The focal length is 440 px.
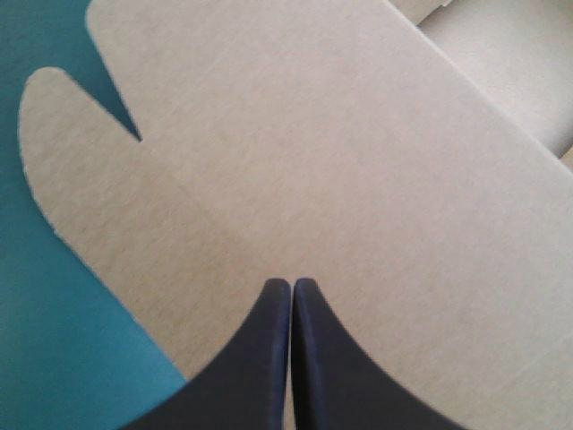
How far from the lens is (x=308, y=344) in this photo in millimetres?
86

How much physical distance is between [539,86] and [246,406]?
15.64 inches

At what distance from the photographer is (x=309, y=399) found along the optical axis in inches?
2.74

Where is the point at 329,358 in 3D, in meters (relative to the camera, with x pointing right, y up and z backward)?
(0.008, -0.030, -0.080)

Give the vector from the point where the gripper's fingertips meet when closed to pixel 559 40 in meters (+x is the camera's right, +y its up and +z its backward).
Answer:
(0.233, 0.164, -0.260)

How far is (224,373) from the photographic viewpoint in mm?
75

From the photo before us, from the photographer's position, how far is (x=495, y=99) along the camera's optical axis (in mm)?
370

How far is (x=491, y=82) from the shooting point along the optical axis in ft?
1.228

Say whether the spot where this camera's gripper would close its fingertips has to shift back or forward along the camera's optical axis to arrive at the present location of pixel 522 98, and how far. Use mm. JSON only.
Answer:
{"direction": "forward", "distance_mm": 249}

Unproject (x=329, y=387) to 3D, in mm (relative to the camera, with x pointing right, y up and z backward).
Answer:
(7, -31, -71)

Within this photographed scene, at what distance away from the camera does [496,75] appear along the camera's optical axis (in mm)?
376

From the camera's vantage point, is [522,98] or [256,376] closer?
[256,376]

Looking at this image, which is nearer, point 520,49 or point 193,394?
point 193,394

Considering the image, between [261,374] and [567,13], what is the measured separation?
0.442 meters

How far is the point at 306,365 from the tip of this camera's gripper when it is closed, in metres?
0.042

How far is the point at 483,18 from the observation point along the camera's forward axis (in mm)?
386

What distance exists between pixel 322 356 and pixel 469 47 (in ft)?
1.213

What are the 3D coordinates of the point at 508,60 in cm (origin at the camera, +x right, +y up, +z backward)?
(18.9, 11.3, -37.9)

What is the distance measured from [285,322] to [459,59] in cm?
35.0

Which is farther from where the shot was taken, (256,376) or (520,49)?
(520,49)

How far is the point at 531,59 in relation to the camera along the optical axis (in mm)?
379

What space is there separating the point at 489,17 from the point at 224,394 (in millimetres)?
412

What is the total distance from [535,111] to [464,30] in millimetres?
91

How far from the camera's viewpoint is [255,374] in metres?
0.075
